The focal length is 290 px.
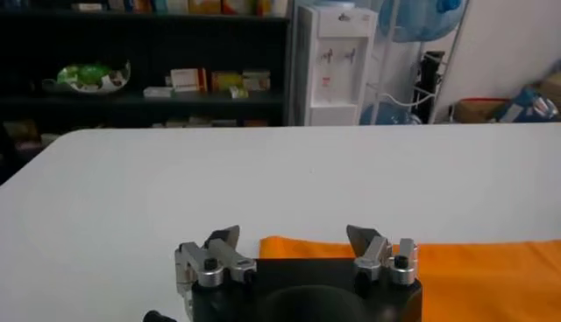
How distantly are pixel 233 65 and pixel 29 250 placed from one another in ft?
4.779

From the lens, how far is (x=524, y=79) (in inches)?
72.62

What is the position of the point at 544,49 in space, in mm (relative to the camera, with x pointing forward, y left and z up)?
(1746, -1605, 706)

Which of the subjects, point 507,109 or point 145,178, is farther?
point 507,109

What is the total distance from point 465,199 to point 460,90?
1872 mm

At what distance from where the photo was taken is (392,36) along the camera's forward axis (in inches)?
51.93

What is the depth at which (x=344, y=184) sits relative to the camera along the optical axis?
327mm

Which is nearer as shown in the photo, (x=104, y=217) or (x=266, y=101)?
(x=104, y=217)

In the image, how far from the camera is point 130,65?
4.945ft

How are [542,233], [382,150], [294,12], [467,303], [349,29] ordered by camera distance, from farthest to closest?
1. [294,12]
2. [349,29]
3. [382,150]
4. [542,233]
5. [467,303]

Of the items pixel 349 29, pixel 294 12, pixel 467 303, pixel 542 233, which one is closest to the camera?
pixel 467 303

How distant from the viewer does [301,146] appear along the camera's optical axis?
0.394 metres

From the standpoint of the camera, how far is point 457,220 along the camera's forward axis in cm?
28.2

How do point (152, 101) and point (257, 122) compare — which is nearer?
point (152, 101)

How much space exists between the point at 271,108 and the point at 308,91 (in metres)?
0.387

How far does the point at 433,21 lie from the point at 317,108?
59.5 centimetres

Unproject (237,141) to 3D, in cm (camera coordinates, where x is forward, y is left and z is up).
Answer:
(40.3, 6.1, 3.4)

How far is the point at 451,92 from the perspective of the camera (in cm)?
183.9

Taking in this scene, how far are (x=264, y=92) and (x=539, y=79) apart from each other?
1.797 m

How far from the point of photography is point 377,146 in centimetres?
40.0

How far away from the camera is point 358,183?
330 millimetres

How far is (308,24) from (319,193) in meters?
1.096

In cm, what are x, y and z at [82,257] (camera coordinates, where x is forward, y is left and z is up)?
(23.4, 16.2, -7.5)
